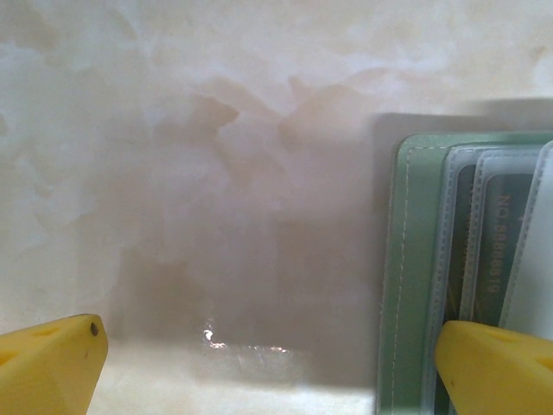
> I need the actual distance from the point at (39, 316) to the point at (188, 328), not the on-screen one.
4.9 centimetres
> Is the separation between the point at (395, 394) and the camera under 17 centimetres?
yes
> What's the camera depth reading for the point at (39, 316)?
10.7 centimetres
